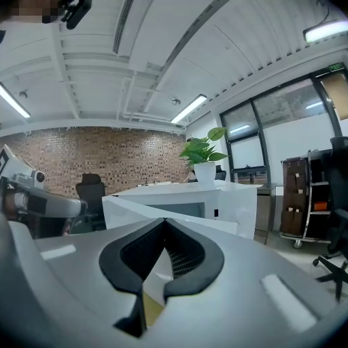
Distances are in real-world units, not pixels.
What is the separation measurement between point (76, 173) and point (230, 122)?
4.216 meters

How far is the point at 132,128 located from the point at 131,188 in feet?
5.640

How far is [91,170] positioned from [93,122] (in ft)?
4.260

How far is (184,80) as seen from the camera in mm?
1698

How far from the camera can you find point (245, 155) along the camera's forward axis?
229.9 centimetres

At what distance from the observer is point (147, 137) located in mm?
2982

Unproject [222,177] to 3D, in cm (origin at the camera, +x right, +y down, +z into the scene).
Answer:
(110.1, 8.8, 227.7)

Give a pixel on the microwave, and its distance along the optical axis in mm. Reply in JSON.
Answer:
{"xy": [188, 201], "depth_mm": 277}

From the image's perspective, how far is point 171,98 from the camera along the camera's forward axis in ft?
6.467

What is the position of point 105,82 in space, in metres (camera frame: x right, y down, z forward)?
(-1.343, -1.828, 1.368)

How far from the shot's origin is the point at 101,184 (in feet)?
5.016

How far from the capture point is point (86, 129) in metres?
2.059

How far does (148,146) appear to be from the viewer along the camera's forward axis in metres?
2.986

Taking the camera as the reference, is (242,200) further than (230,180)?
No

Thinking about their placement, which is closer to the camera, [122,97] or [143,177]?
[122,97]

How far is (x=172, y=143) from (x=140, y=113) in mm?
1437

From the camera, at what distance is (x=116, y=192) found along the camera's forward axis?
2428mm

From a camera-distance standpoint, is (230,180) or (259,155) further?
(230,180)
